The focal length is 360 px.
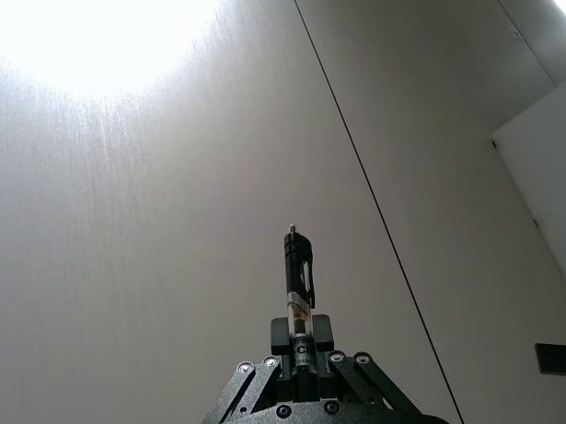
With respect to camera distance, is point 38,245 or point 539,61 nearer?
point 38,245

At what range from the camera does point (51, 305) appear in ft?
1.21

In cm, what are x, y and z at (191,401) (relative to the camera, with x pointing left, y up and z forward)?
(9.4, -19.5, 37.5)

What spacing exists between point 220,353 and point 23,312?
0.20 m

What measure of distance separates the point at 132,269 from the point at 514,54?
108.6 centimetres

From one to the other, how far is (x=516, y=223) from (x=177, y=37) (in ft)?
2.49

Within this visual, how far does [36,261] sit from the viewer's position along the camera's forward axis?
0.38 meters

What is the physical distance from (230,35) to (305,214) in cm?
37.0

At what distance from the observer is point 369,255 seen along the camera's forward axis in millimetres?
558

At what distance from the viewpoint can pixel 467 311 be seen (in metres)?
0.59

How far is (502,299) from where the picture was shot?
638 mm

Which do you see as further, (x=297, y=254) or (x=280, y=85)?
(x=280, y=85)

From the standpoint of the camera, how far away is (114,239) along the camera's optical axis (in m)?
0.42

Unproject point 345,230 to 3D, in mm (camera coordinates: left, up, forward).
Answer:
(-97, -28, 560)

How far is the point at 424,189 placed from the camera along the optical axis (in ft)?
2.21

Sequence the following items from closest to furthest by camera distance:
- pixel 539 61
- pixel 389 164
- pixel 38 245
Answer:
pixel 38 245
pixel 389 164
pixel 539 61

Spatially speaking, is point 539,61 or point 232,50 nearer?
point 232,50

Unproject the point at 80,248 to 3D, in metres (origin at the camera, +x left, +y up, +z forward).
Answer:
(0.226, -0.041, 0.405)

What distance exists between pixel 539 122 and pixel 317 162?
0.50 m

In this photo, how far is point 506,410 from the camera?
1.770 ft

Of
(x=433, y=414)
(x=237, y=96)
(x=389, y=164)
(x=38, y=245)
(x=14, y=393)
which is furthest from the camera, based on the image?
(x=389, y=164)

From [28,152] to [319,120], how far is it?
437mm

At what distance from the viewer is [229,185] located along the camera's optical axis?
1.697 feet
